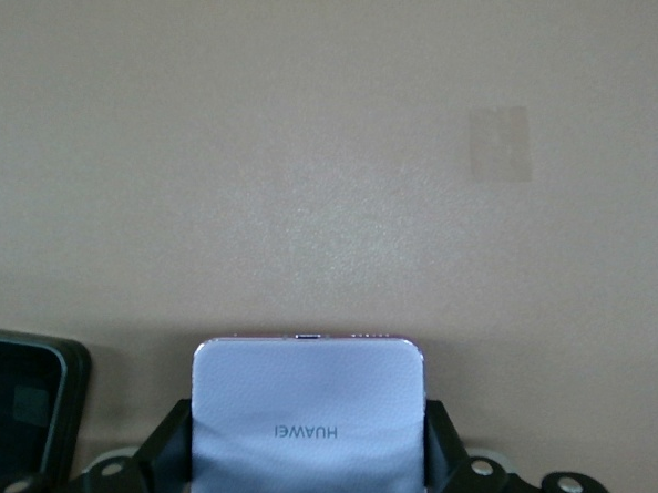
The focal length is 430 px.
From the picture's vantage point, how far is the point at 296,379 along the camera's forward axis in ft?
0.43

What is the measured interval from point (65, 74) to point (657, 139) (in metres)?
0.23

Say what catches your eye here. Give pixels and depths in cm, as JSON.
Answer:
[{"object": "pale lilac phone", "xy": [308, 420], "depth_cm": 13.0}]

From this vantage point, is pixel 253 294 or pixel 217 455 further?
pixel 253 294

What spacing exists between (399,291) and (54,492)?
4.56 inches

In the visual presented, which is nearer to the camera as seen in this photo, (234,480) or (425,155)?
(234,480)

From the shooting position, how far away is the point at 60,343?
14.4 centimetres

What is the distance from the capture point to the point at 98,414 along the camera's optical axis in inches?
5.92

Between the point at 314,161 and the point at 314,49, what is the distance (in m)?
0.04

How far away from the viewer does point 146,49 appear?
0.16 meters

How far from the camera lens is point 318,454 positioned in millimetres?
128

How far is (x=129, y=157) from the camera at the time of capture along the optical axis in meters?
0.16

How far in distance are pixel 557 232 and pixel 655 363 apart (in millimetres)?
60

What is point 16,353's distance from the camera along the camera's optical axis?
5.44 inches

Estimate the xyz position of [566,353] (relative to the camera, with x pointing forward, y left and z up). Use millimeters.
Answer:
(155, -87, -40)

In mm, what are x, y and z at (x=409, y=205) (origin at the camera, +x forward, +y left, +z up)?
(159, -30, 15)

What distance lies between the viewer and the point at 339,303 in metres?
0.15
